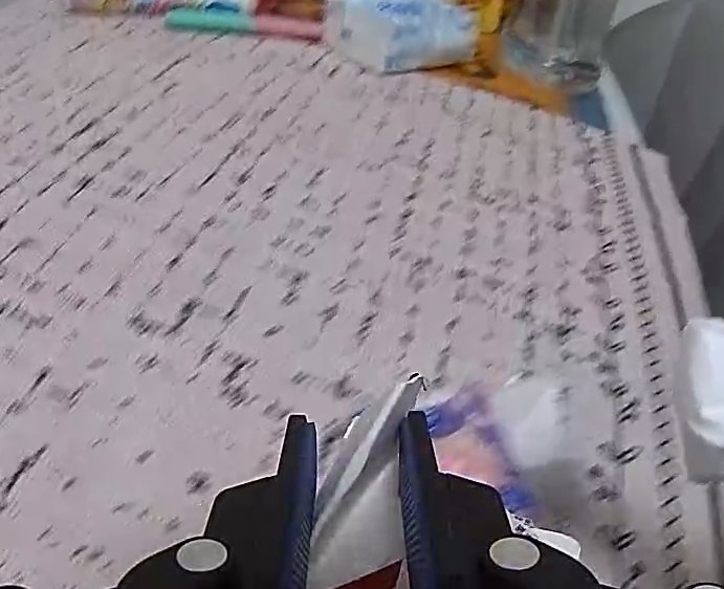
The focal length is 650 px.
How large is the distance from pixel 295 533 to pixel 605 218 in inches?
16.42

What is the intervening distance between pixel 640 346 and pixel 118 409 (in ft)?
0.907

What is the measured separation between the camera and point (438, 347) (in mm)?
311

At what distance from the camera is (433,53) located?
23.20 inches

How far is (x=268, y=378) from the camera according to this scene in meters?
0.275

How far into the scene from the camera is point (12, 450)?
217mm

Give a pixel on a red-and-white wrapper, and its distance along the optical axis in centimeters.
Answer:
(353,544), 11.8 centimeters

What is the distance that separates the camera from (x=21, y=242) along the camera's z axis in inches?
11.96

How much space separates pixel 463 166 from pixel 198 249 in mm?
218

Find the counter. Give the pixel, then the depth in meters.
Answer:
(39, 251), 0.302 meters

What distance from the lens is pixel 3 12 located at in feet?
1.803

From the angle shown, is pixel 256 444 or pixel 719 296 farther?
pixel 719 296

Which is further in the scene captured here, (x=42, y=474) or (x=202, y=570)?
(x=42, y=474)

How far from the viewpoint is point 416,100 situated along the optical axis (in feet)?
1.759

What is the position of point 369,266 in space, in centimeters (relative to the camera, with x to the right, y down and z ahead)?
(0.4, -1.5, 34.7)

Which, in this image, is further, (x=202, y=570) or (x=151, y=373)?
(x=151, y=373)

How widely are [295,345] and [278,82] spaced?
0.982ft

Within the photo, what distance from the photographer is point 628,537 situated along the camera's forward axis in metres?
0.245

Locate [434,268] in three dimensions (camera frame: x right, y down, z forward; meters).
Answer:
(0.040, -0.014, 0.358)
